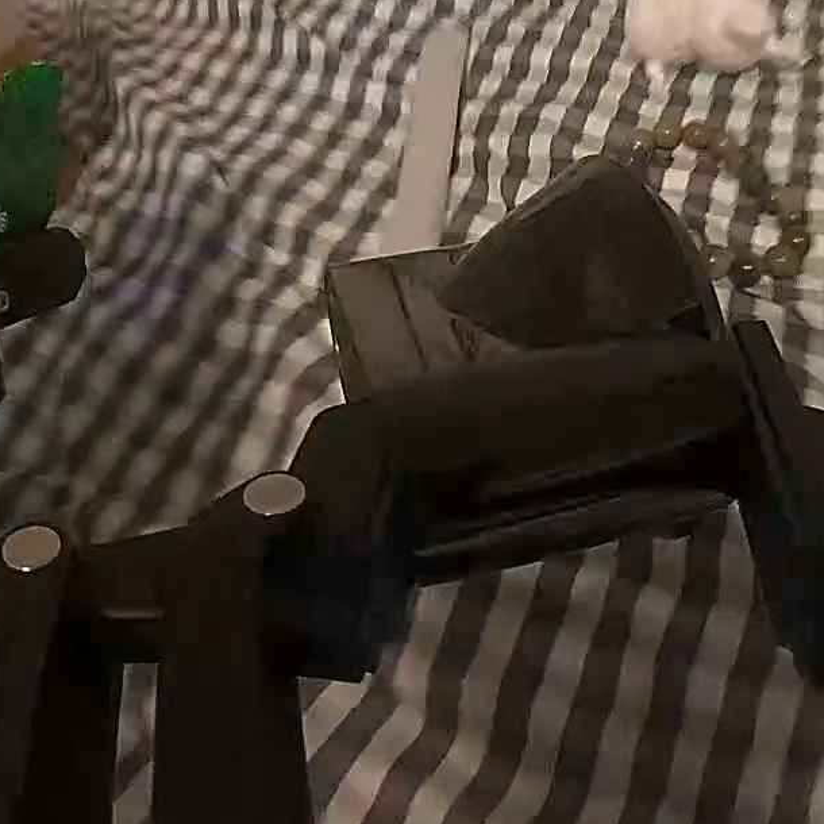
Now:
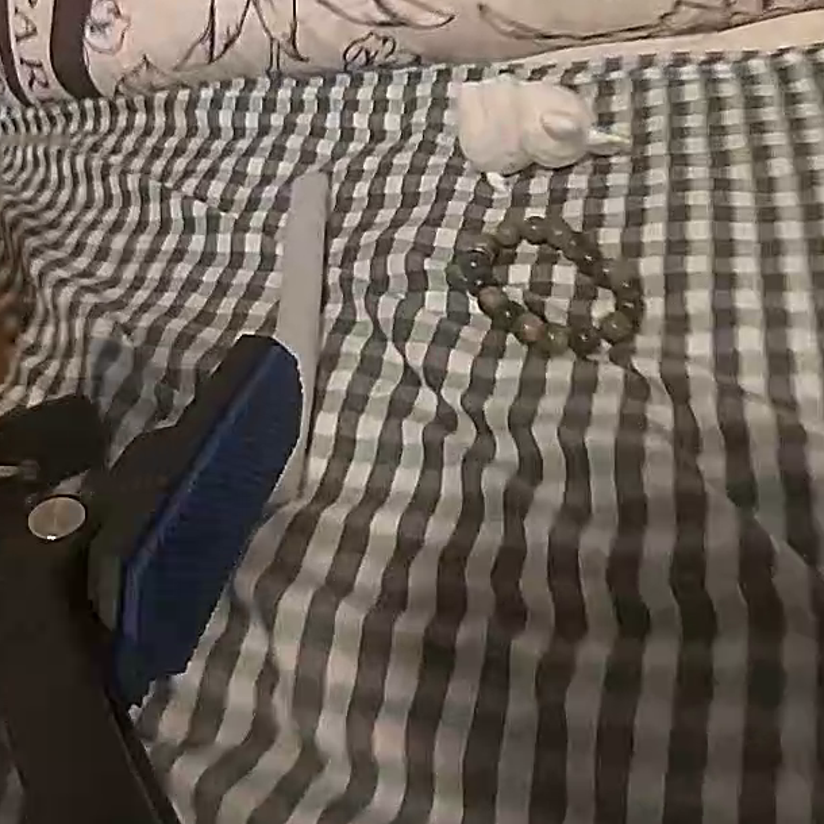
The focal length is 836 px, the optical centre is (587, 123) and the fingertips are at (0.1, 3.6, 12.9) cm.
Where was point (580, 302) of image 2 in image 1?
[741, 225]
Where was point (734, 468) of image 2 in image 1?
out of view
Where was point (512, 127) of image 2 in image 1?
[687, 20]
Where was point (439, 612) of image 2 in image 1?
[563, 556]
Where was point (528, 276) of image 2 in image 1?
[686, 185]
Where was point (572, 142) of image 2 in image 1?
[749, 48]
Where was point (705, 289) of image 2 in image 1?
out of view
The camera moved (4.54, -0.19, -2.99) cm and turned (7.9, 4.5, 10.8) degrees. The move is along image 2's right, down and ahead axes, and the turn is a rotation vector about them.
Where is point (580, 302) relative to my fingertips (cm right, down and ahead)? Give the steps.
In image 1: (741, 225)
Lens distortion: small
Corrected for the turn = (741, 225) rotated by (-7.9, -4.5, -10.8) degrees = (705, 317)
Shift in x = 705 - 580 = 125 px
Pixels from centre = 705 - 587 = 118 px
Depth = (focal length * move right - pixels from centre * move ahead) / shift = (836 * 4.54 - 118 * (-2.99)) / 125 = (3795.44 - (-352.82)) / 125 = 4148.26 / 125 = 33.2 cm
Right of the camera = (x - centre x) * depth / focal length = (580 - 587) * 33.2 / 836 = -0.3 cm
Down from the camera = (y - centre y) * depth / focal length = (302 - 123) * 33.2 / 836 = 7.1 cm
Offset = (right, down, depth) - fingertips = (-0.3, 7.1, 33.2) - (0.1, 3.6, 12.9) = (-0.4, 3.5, 20.3) cm
Would closing now pinch that exact spot? no
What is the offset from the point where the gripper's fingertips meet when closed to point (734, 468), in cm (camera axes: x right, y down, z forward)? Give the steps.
In image 1: out of view, so can't triangulate
Depth by eye ~ 24.1 cm
Right of the camera ~ 4.5 cm
Down from the camera ~ 10.7 cm
Offset = (right, down, depth) - fingertips = (4.5, 10.7, 24.1) - (0.1, 3.6, 12.9) = (4.4, 7.1, 11.2) cm
Would closing now pinch that exact spot? no
